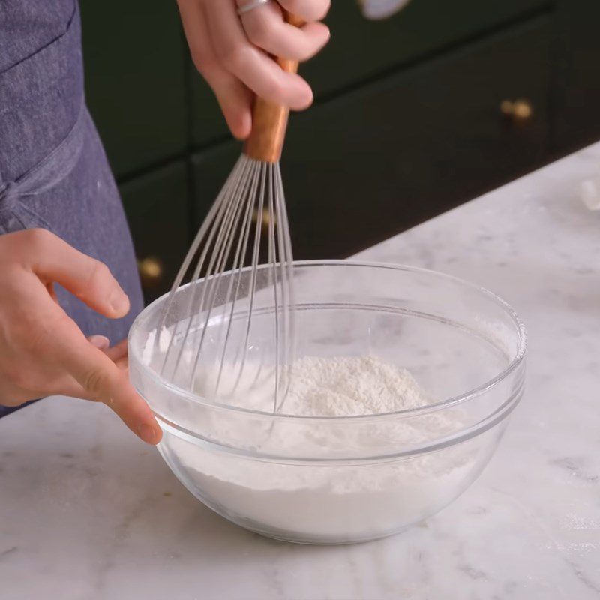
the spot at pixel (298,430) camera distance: 0.838 meters
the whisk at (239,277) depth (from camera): 0.970 meters
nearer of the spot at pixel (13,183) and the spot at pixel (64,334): the spot at pixel (64,334)
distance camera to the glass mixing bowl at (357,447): 0.847 meters
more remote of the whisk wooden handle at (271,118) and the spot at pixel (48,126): the spot at pixel (48,126)
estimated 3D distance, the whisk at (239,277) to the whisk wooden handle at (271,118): 0.129 meters
